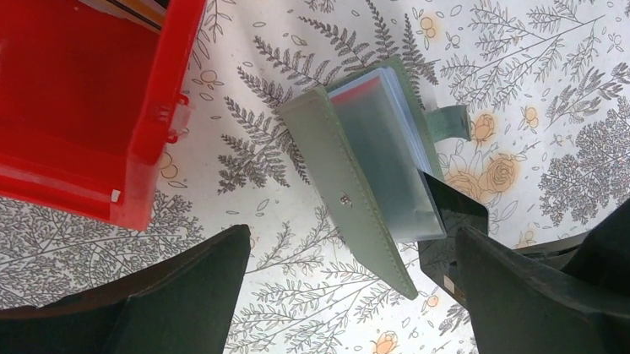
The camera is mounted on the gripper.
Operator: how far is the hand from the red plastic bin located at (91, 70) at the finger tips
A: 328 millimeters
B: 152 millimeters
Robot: B
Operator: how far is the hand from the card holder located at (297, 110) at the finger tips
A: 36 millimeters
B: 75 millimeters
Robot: B
